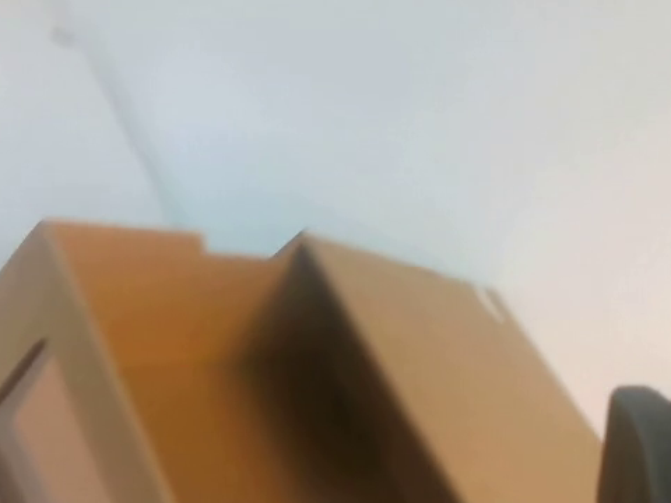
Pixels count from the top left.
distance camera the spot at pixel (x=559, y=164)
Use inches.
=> about 28.6 in
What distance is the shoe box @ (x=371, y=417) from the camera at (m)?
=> about 0.631 m
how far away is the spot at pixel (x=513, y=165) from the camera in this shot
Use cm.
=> about 74.9 cm
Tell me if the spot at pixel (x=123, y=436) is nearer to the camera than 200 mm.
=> no
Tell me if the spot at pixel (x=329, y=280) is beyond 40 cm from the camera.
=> yes
